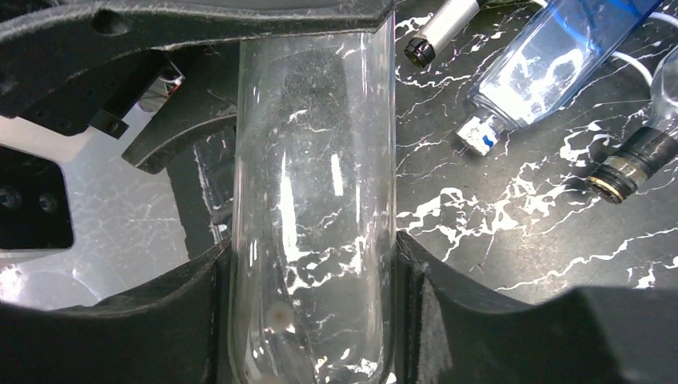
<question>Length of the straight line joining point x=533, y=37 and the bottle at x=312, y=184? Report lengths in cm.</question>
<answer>25.2 centimeters</answer>
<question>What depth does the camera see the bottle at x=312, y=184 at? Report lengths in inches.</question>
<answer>4.1 inches</answer>
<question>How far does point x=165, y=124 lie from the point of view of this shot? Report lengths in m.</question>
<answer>0.163 meters</answer>
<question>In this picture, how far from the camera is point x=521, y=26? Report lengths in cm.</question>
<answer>33.2 centimeters</answer>
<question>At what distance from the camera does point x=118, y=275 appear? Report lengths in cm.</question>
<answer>50.5 centimeters</answer>
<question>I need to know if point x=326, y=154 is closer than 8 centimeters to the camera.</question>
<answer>No</answer>
